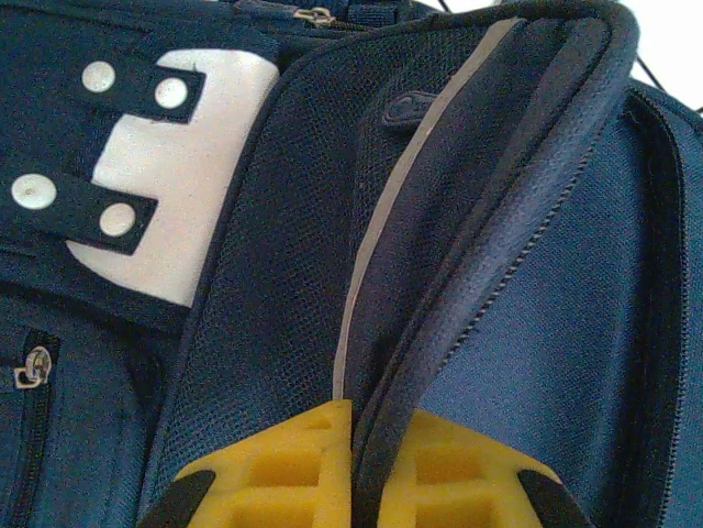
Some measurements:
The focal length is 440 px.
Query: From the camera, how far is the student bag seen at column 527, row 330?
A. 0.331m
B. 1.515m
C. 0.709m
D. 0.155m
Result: D.
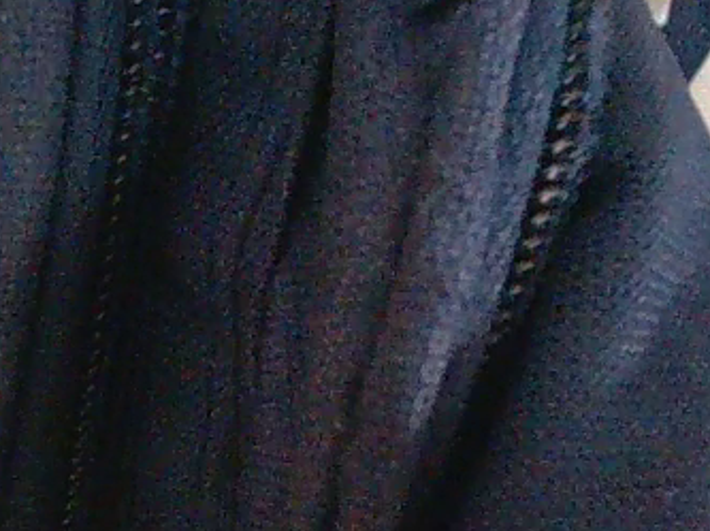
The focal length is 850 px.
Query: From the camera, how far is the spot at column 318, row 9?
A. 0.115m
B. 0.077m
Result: B.
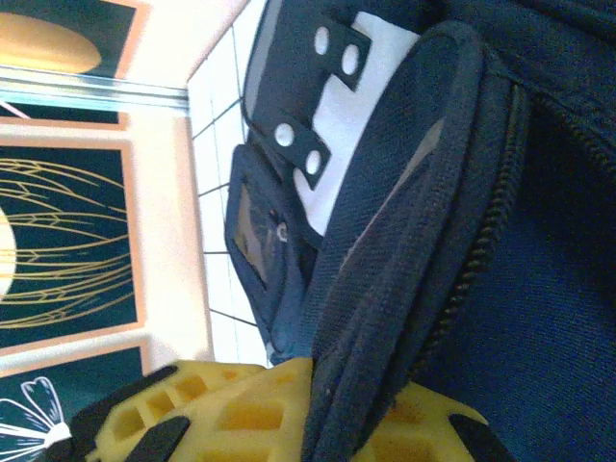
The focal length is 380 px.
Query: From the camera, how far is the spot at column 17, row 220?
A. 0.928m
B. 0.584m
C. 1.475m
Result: B.
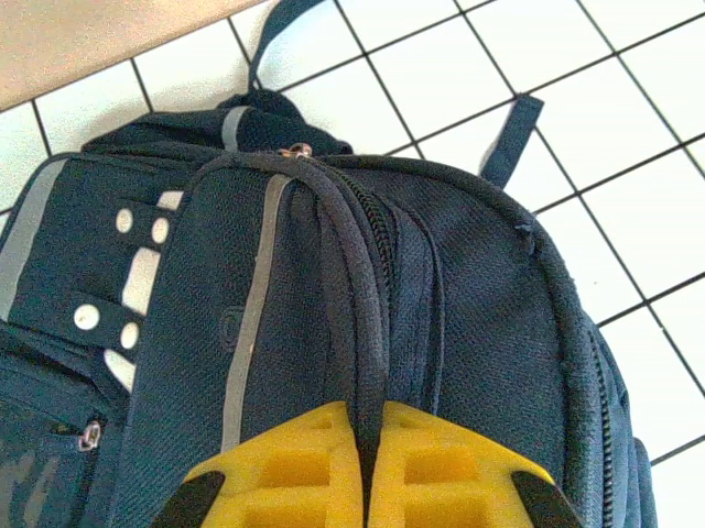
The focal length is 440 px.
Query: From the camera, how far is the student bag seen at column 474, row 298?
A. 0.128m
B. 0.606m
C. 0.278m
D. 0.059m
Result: A.
